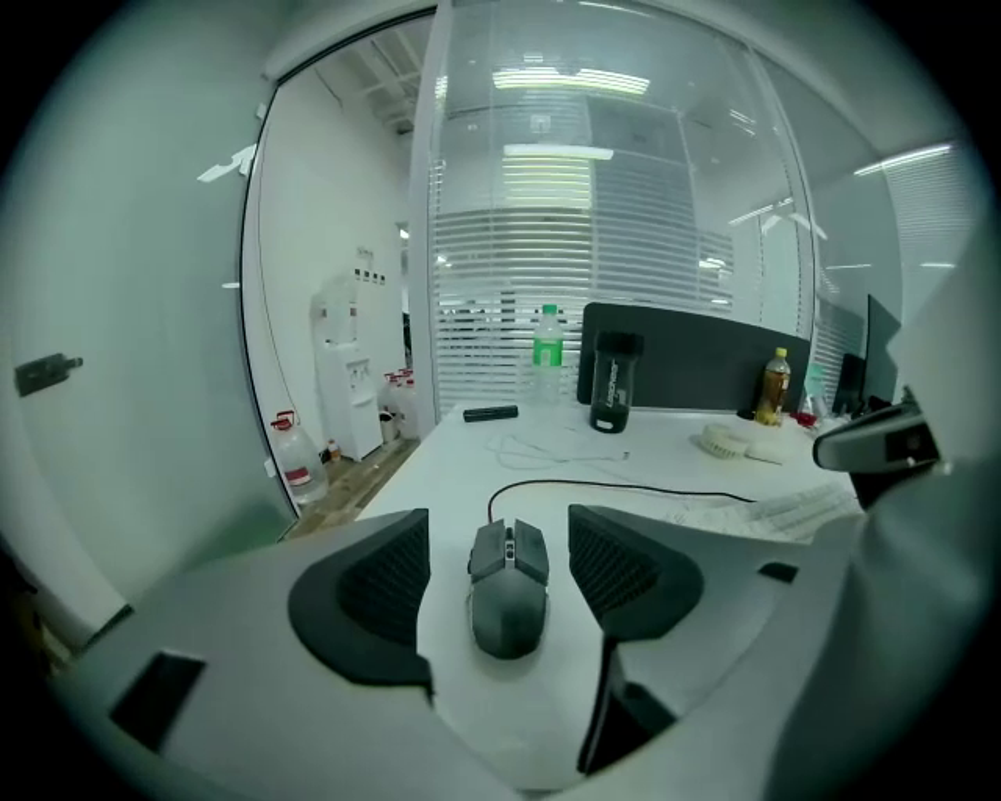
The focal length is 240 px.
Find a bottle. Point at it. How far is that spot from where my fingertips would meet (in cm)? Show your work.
Where the fingertips would meet: at (515, 505), depth ≈ 11.0 cm
Bottle: at (548, 343), depth ≈ 45.4 cm
Ahead = object depth - fingertip depth = 45.4 - 11.0 = 34.4 cm
Right of the fingertips ≈ 8.9 cm
Down from the fingertips ≈ -15.9 cm
Straight-line distance = sqrt(ahead^2 + right^2 + down^2) = sqrt(34.4^2 + 8.9^2 + (-15.9)^2) = 38.9 cm
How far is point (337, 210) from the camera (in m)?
1.334
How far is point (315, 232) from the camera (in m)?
1.203
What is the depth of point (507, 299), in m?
0.553
